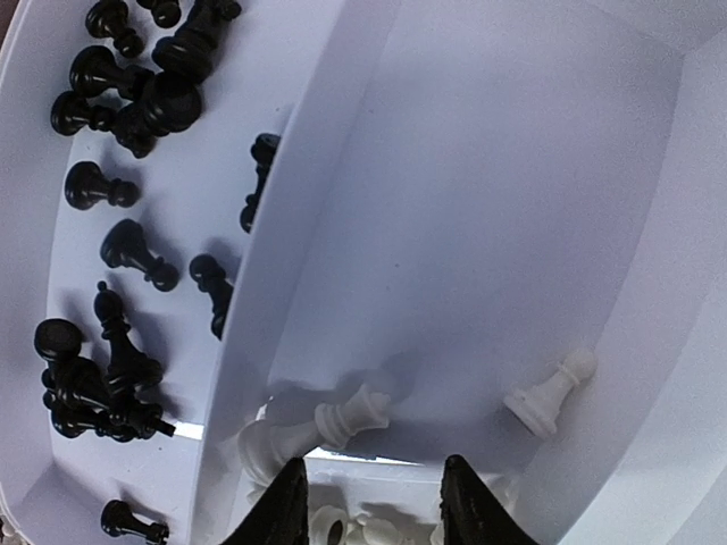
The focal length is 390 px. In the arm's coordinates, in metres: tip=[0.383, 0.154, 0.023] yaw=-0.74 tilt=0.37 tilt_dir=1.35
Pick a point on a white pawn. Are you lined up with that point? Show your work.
White pawn: at (536, 405)
Where the gripper would land: (379, 462)
Offset right in the picture ≈ 0.039 m
Offset up in the picture ≈ 0.023 m
Picture right, in the arm's axes = (cos(yaw), sin(yaw)) = (cos(-0.74), sin(-0.74)) = (0.738, -0.674)
Picture up, in the arm's axes = (-sin(yaw), cos(yaw)) = (0.674, 0.738)
Move = offset right · picture right + offset up · picture up = 0.039 · (0.738, -0.674) + 0.023 · (0.674, 0.738) = (0.044, -0.009) m
Target = tip + move = (0.383, 0.154) + (0.044, -0.009) = (0.427, 0.145) m
Length of the move = √(0.044² + (-0.009)²) = 0.045 m
Lined up (within 0.02 m)? 0.045 ≥ 0.02, so no
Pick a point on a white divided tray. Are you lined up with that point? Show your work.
White divided tray: at (495, 195)
Where the gripper would land: (379, 462)
Offset right in the picture ≈ 0.028 m
Offset up in the picture ≈ 0.072 m
Picture right, in the arm's axes = (cos(yaw), sin(yaw)) = (cos(-0.74), sin(-0.74)) = (0.738, -0.674)
Picture up, in the arm's axes = (-sin(yaw), cos(yaw)) = (0.674, 0.738)
Move = offset right · picture right + offset up · picture up = 0.028 · (0.738, -0.674) + 0.072 · (0.674, 0.738) = (0.069, 0.034) m
Target = tip + move = (0.383, 0.154) + (0.069, 0.034) = (0.452, 0.188) m
Length of the move = √(0.069² + 0.034²) = 0.077 m
Lined up (within 0.02 m)? 0.077 ≥ 0.02, so no
